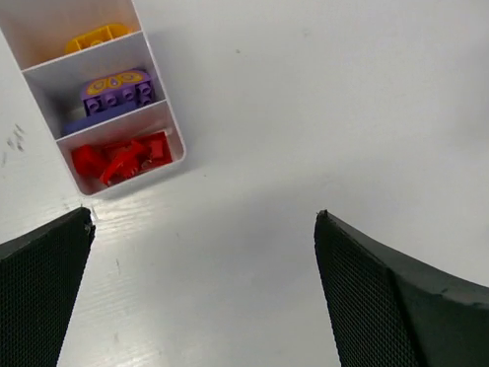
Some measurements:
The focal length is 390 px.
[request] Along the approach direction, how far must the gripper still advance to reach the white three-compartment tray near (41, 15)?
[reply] 19.9 cm from the fingertips.
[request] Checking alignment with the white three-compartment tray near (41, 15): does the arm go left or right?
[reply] It's left for the white three-compartment tray near (41, 15).
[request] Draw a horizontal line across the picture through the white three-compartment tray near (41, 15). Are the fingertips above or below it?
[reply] In the picture, the fingertips are below the white three-compartment tray near (41, 15).
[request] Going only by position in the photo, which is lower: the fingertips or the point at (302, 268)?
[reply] The point at (302, 268) is lower in the photo.
